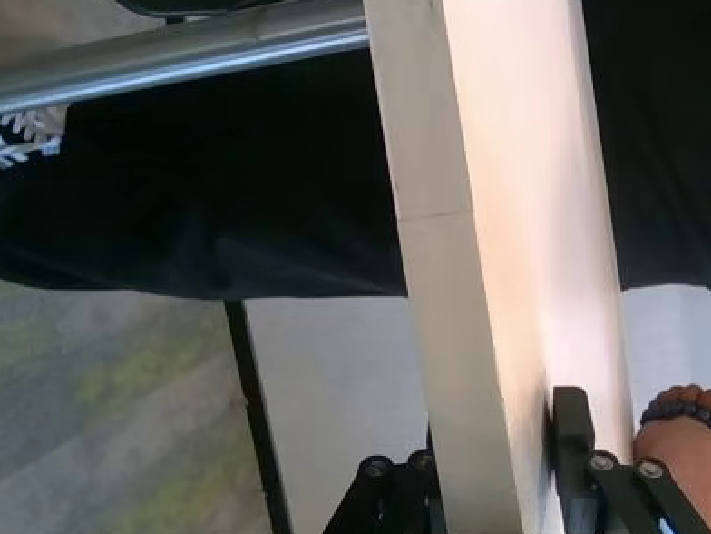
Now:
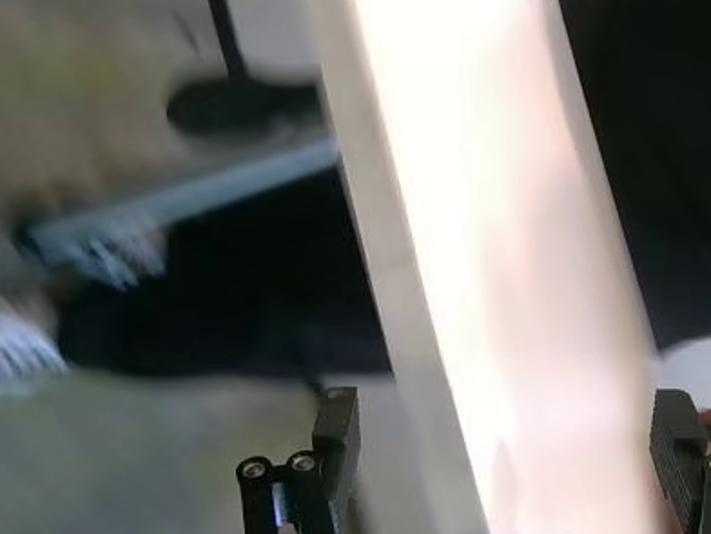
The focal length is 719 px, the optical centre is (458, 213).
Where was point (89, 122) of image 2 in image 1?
out of view
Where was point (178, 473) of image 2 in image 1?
[75, 384]
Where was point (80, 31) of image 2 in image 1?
out of view
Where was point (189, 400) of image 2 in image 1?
[91, 309]
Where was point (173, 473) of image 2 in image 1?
[69, 384]
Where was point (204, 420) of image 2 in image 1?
[106, 331]
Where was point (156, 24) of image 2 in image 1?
out of view
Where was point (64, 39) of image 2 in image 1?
out of view
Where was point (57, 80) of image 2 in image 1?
out of view
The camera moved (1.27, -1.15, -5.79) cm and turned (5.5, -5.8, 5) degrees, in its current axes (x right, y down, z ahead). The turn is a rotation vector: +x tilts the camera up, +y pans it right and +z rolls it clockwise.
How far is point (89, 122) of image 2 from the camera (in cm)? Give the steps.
In image 1: out of view, so can't triangulate
Depth by eye ≈ 114.3 cm
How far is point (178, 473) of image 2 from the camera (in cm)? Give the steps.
In image 1: (75, 384)
Lens distortion: small
With the camera's turn undone = (75, 384) rotated by (-5.5, 5.8, -5) degrees = (173, 478)
Shift in x = 173 - 178 = -5 px, too small to triangulate
Depth by eye ≈ 114.3 cm
